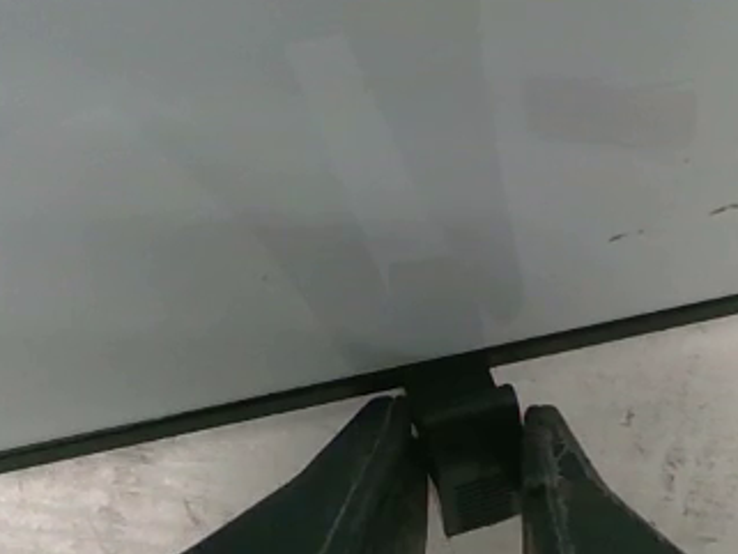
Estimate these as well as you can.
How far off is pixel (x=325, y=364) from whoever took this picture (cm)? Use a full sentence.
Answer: Measured from the camera, pixel (x=325, y=364) is 13.6 cm away.
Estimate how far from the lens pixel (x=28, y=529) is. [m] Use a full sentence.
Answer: Along the camera's viewing axis, pixel (x=28, y=529) is 0.162 m out.
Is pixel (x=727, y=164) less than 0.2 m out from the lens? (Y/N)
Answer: Y.
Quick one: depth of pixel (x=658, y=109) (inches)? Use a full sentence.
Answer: In camera coordinates, pixel (x=658, y=109) has a depth of 3.8 in.
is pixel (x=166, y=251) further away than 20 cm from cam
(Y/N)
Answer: N.
